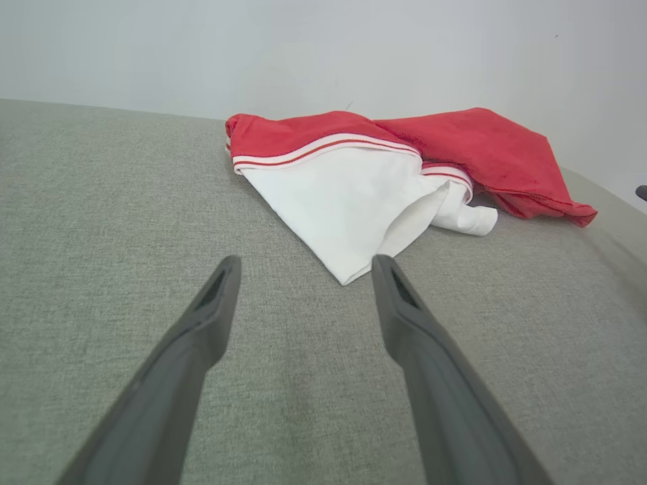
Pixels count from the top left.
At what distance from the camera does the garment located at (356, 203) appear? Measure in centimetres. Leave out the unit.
24.3

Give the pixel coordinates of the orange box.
not in frame

